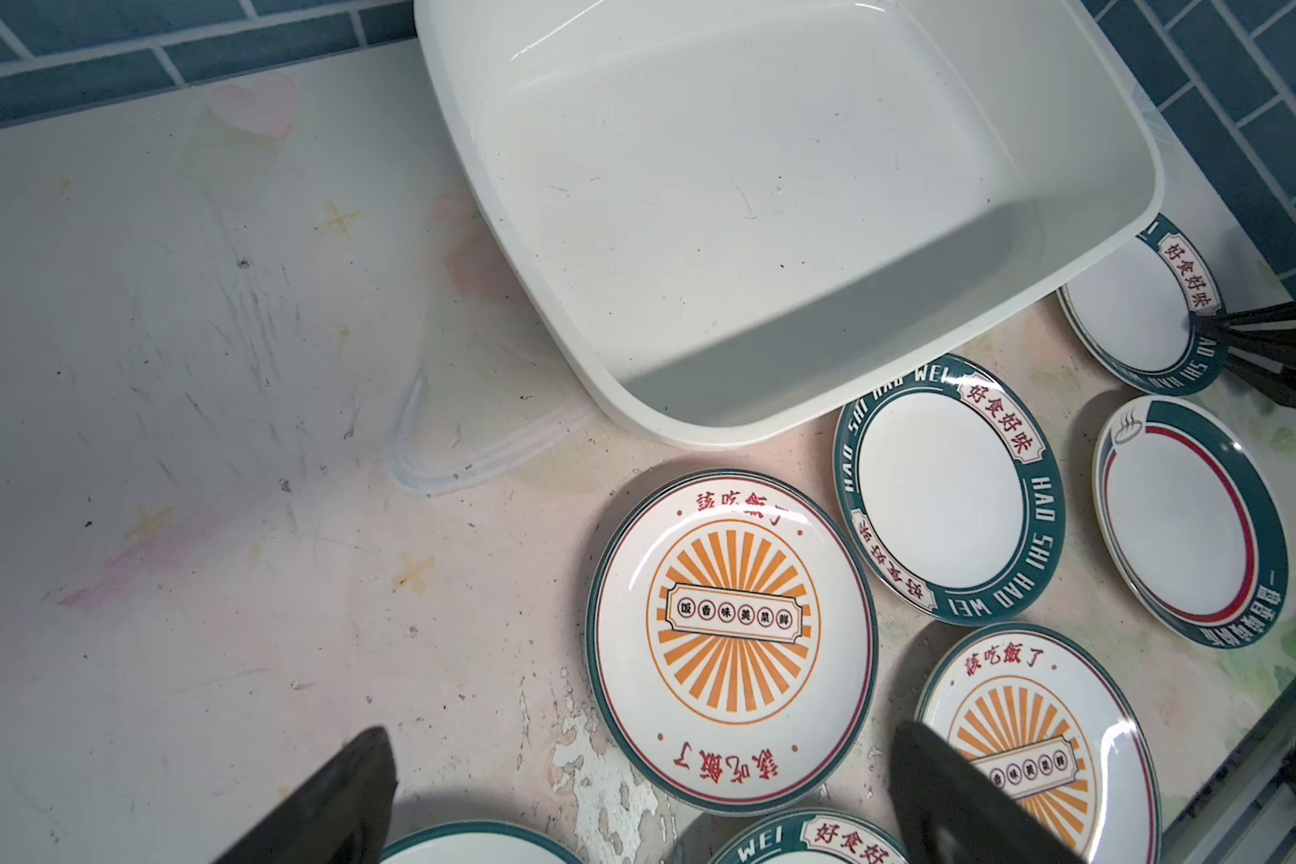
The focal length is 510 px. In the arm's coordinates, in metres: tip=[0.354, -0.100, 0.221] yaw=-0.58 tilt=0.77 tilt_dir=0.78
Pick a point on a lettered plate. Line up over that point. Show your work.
Lettered plate: pixel (731, 613)
Spot straight below the gripper: (570, 639)
Error right in the image ≈ 0.097 m
Error up in the image ≈ 0.012 m
Image right, in the arm's axes = (cos(yaw), sin(yaw)) = (cos(-0.58), sin(-0.58)) = (0.836, -0.548)
Image up, in the arm's axes = (-sin(yaw), cos(yaw)) = (0.548, 0.836)
Move = error right × image right + error up × image up = 0.097 × (0.836, -0.548) + 0.012 × (0.548, 0.836) = (0.088, -0.043) m
Goal = tip + move = (0.354, -0.100) + (0.088, -0.043) = (0.442, -0.143) m
Length of the move = √(0.088² + (-0.043)²) = 0.098 m
Lined up already (within 0.02 m)? 0.098 ≥ 0.02, so no
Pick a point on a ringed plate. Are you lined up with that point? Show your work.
Ringed plate: pixel (1023, 702)
Spot straight below the gripper: (570, 639)
Error right in the image ≈ 0.303 m
Error up in the image ≈ -0.042 m
Image right, in the arm's axes = (cos(yaw), sin(yaw)) = (cos(-0.58), sin(-0.58)) = (0.836, -0.548)
Image up, in the arm's axes = (-sin(yaw), cos(yaw)) = (0.548, 0.836)
Move = error right × image right + error up × image up = 0.303 × (0.836, -0.548) + (-0.042) × (0.548, 0.836) = (0.230, -0.201) m
Goal = tip + move = (0.354, -0.100) + (0.230, -0.201) = (0.584, -0.301) m
Length of the move = √(0.230² + (-0.201)²) = 0.305 m
Lined up (within 0.02 m)? 0.305 ≥ 0.02, so no
